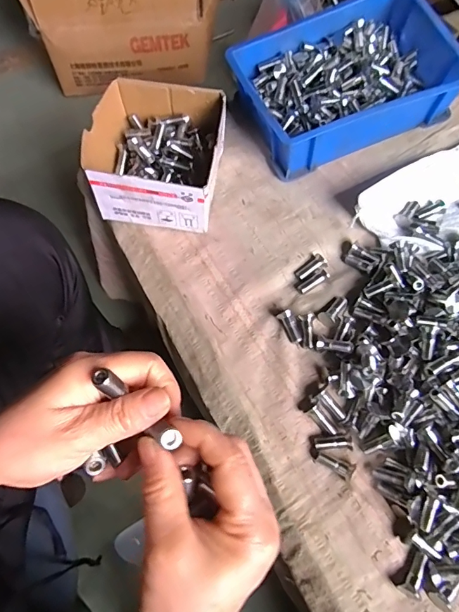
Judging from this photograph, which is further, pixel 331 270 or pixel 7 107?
pixel 7 107

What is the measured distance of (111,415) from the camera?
0.754 ft

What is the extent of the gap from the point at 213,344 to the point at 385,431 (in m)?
0.185

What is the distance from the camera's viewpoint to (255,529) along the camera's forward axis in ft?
0.678

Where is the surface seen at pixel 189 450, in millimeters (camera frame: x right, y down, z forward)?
(-22, 81, 241)

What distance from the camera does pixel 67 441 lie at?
22.3cm

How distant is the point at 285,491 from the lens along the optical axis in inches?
15.55

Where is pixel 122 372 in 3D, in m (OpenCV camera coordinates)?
(-0.061, 0.038, 0.246)

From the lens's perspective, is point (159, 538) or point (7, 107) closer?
point (159, 538)

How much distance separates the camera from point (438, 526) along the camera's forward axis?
14.76 inches

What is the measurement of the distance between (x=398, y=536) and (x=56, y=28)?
107.3cm

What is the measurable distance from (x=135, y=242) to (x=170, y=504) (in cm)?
35.6

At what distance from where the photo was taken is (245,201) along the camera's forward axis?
0.537 meters

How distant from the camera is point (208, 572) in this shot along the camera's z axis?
201mm

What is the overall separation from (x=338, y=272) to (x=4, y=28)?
1.243m

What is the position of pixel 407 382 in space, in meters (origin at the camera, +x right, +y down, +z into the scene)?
(0.169, 0.073, 0.411)

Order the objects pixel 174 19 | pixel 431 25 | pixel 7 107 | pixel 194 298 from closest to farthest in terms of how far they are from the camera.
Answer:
1. pixel 194 298
2. pixel 431 25
3. pixel 174 19
4. pixel 7 107

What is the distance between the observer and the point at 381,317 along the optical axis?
1.509 feet

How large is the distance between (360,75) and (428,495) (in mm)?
489

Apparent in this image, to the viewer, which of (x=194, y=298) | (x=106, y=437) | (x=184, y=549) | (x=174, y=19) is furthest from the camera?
(x=174, y=19)

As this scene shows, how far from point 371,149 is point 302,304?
0.798 ft

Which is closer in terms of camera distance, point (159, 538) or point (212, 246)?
point (159, 538)

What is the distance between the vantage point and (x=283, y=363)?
0.447 meters
